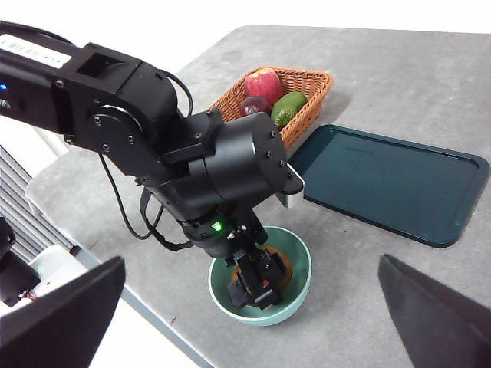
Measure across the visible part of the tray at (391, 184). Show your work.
Real size ≈ 26.7 cm
Edges: (302, 145), (473, 208)
Apparent size = √((473 - 302)² + (208 - 145)²) = 182 px
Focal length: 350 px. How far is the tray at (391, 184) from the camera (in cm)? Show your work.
Distance = focal length · real size / apparent size = 350 · 26.7 / 182 = 51.3 cm
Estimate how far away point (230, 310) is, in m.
0.375
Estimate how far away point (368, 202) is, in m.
0.476
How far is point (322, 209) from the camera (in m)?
0.494
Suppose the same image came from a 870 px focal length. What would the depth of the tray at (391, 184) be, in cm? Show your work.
Distance = focal length · real size / apparent size = 870 · 26.7 / 182 = 127.6 cm
